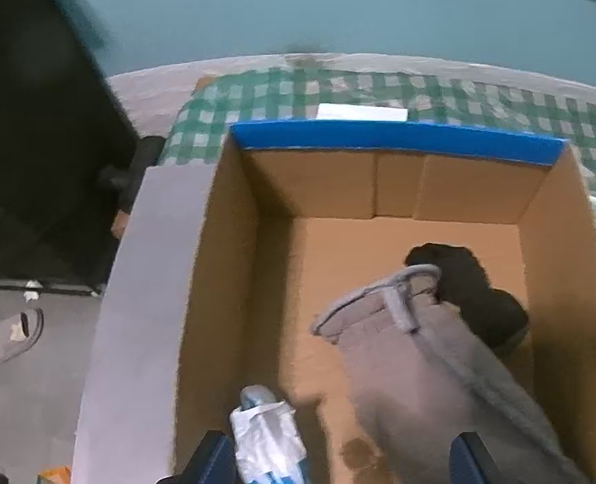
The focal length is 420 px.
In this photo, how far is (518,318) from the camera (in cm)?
25.4

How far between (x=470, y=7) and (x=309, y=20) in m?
0.34

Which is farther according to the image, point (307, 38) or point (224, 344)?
point (307, 38)

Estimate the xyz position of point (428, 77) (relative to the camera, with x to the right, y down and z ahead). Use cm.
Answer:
(28.0, -38.2, 87.2)

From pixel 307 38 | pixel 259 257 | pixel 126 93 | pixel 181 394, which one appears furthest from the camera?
pixel 126 93

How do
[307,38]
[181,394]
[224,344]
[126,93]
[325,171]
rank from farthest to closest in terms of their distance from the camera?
[126,93] > [307,38] > [325,171] > [224,344] > [181,394]

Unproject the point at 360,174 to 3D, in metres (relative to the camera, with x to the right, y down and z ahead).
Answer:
(0.043, -0.049, 0.294)

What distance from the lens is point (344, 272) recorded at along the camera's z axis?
32.2 cm

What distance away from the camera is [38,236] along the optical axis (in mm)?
827

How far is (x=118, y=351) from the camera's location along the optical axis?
31.2 cm

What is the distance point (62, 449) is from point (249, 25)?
1187mm

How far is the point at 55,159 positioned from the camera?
85.6 centimetres

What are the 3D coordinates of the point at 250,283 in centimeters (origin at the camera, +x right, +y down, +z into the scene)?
(-3.6, 3.1, 31.7)

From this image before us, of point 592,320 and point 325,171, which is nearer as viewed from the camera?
point 592,320

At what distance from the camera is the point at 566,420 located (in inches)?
8.07

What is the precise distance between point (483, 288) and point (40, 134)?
914 millimetres

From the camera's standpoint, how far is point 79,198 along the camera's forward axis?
96.5 cm

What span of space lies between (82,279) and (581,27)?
4.349 ft

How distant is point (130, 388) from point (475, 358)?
251 millimetres

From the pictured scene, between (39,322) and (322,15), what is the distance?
3.806ft

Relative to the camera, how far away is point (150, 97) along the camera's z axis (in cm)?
106.9

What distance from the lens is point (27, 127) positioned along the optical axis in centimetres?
74.5

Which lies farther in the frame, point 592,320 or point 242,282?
point 242,282
